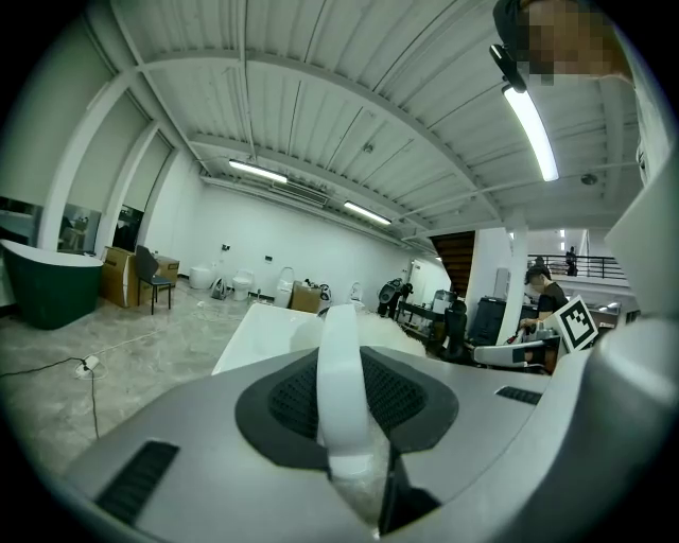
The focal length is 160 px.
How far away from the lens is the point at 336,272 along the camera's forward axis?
4.405 meters

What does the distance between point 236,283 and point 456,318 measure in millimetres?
3818

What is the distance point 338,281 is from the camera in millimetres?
4434

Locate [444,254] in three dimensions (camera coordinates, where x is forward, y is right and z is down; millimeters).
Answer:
(3945, 2866, -482)

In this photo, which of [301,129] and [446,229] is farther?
[446,229]

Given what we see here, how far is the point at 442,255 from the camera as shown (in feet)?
13.023

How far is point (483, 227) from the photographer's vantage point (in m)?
2.344

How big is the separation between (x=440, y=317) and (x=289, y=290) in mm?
3109

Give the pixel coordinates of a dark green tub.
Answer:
(42, 280)

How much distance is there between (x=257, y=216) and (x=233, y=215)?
59.0 centimetres

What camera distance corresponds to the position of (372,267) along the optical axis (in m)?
4.794

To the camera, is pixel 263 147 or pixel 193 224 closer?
pixel 263 147

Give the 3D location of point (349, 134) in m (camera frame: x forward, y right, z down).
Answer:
(1.730, 0.133, -1.810)

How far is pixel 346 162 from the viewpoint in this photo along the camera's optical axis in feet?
7.669

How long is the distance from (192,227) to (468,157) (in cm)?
539.5

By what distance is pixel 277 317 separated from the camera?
5.180ft

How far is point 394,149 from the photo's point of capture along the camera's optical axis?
1.800 metres

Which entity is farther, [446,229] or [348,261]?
[348,261]
